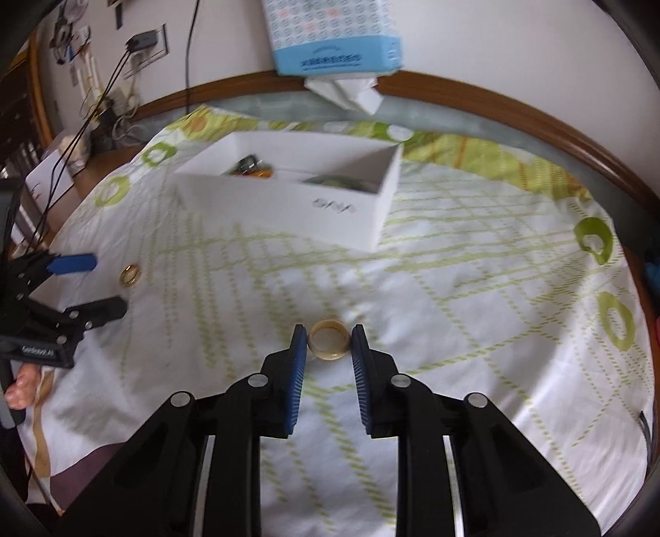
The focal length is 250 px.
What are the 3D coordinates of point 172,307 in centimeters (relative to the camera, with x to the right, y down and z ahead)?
(-10.4, 2.5, 14.6)

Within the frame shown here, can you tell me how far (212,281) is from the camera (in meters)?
0.159

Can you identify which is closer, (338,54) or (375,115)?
(338,54)

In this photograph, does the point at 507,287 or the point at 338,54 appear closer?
the point at 507,287

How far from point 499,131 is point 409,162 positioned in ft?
0.507

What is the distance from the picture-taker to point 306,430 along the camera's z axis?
3.95 inches

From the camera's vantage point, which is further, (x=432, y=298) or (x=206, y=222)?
(x=206, y=222)

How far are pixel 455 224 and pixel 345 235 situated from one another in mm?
96

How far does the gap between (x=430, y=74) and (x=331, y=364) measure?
0.357 m

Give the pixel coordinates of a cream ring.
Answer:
[328,354]

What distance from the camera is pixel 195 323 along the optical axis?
0.138 meters

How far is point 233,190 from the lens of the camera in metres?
0.173

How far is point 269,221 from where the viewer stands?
0.185 metres

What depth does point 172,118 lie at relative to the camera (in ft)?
1.425

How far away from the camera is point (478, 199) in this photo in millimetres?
215

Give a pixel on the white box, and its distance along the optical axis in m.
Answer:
(288,206), 0.166 m

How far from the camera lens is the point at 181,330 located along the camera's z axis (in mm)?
135

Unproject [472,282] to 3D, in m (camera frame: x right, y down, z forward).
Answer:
(0.096, 0.008, 0.150)

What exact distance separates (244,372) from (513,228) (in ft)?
0.790
